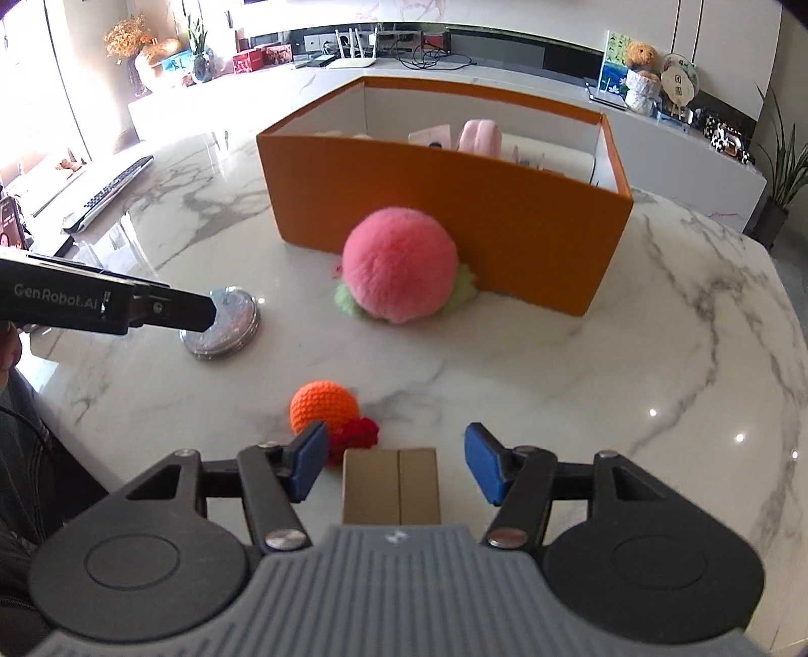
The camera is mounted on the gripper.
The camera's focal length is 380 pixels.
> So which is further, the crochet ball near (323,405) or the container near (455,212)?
The container, by depth.
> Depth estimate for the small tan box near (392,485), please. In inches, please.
Estimated at 6 inches.
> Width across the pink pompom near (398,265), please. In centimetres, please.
8 centimetres or so.
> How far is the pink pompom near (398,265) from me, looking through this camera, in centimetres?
Roughly 24 centimetres from the viewpoint.
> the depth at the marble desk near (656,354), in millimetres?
That's 267 millimetres.
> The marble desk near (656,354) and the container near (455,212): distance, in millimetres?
Estimated: 207 millimetres.
